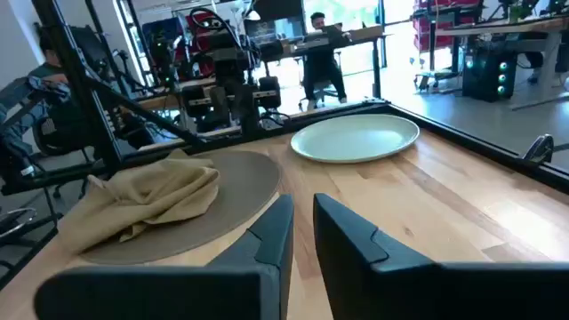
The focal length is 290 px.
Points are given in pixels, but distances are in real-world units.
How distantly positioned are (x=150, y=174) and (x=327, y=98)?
287.5 centimetres

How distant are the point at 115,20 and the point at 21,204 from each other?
202.0 cm

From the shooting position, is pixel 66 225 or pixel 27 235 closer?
pixel 66 225

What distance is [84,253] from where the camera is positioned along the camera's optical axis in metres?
0.419

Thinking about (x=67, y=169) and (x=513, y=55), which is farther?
(x=513, y=55)

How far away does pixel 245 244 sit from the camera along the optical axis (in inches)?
2.61

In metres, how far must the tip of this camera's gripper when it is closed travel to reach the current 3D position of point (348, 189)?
0.349

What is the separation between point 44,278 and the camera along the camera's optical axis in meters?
0.382

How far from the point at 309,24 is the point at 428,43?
1844 mm

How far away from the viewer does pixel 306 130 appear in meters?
0.691

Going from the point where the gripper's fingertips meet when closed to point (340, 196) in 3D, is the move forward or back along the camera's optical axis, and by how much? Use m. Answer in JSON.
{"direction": "forward", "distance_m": 0.324}

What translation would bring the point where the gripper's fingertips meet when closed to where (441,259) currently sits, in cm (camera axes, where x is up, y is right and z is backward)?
(-8.2, 15.0, -18.4)

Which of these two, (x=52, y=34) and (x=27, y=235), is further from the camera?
(x=27, y=235)

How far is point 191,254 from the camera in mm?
373

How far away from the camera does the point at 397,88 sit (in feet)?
13.644

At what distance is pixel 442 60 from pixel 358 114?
3.884 m

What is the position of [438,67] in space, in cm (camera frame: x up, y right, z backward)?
(126.8, 209.2, -389.1)

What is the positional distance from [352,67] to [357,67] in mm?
72

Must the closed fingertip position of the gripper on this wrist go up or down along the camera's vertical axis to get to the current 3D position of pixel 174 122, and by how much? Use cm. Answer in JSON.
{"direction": "up", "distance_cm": 11.5}

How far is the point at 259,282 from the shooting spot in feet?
0.109

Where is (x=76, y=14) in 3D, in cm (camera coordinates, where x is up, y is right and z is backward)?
(134.0, -190.2, -262.6)

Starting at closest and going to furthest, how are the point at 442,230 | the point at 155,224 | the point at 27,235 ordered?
the point at 442,230
the point at 155,224
the point at 27,235

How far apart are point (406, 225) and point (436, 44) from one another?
4.331m

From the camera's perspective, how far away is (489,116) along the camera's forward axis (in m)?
2.692

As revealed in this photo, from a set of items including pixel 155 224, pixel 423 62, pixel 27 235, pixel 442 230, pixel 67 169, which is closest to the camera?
pixel 442 230

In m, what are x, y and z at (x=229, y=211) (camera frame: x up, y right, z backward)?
(-0.079, -0.086, -0.455)

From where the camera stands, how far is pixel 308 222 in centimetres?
38.9
